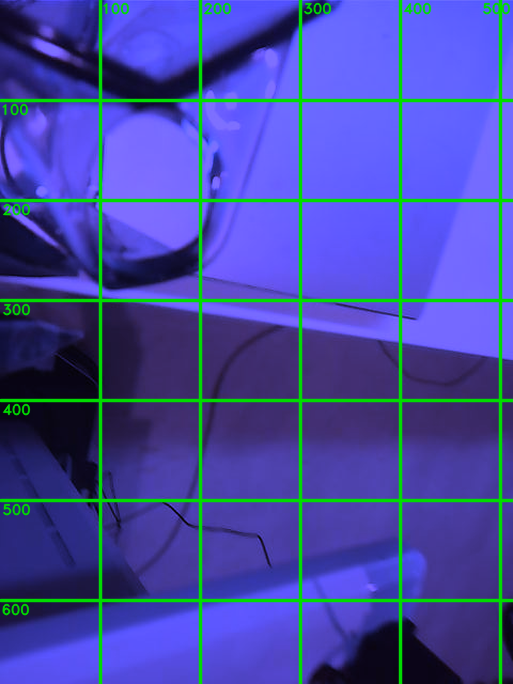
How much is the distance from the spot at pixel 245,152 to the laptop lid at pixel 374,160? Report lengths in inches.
approximately 2.7 inches
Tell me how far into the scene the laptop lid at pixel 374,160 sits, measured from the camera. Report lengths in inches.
approximately 8.6 inches
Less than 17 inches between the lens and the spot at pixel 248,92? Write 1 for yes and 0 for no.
1
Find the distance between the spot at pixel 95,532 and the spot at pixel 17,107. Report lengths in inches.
approximately 18.3 inches
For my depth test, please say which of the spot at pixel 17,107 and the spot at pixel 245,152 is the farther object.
the spot at pixel 245,152
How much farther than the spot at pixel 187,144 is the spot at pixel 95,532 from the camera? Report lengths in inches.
approximately 13.7 inches
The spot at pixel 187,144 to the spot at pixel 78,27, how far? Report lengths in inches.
approximately 1.9 inches
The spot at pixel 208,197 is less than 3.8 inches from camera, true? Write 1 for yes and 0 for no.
0
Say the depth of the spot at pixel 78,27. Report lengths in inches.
approximately 6.1 inches
